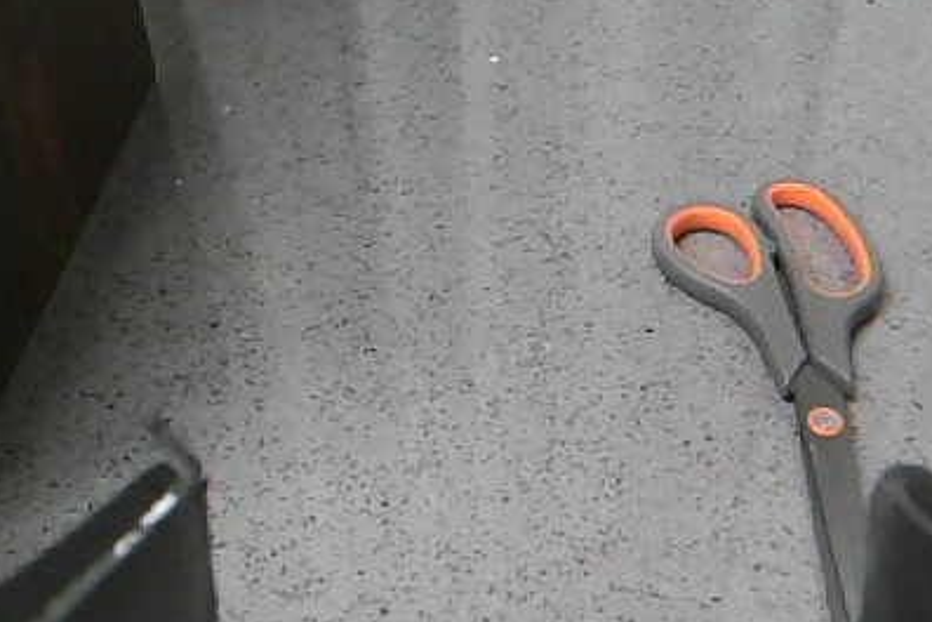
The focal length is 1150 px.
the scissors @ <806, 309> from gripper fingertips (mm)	283
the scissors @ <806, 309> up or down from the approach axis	down
